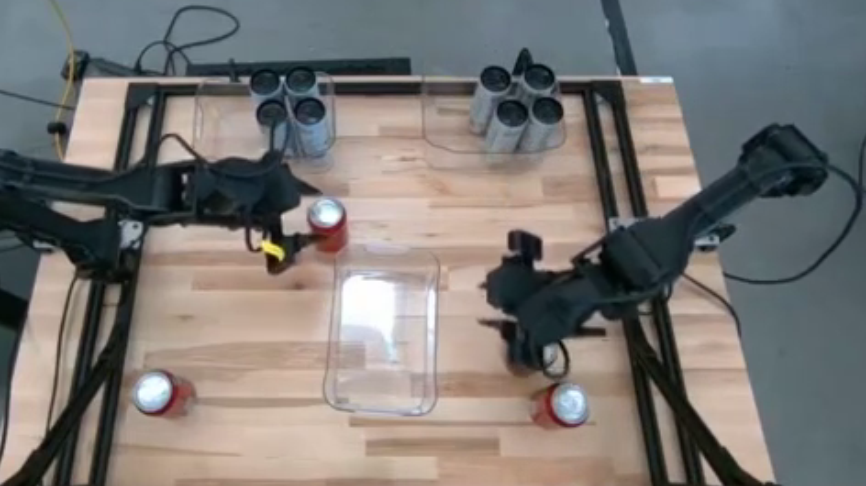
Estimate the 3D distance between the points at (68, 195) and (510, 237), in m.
0.57
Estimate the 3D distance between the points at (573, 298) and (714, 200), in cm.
19.7
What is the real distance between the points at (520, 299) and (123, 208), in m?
0.51
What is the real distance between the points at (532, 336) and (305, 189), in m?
0.39
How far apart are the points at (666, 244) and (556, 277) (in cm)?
13.6
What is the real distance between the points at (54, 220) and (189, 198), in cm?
23.8
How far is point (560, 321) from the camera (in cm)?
63.5
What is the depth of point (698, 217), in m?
0.65
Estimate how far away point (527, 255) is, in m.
0.79
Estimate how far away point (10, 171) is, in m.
0.68
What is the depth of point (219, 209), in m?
0.76
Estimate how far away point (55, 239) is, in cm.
84.3
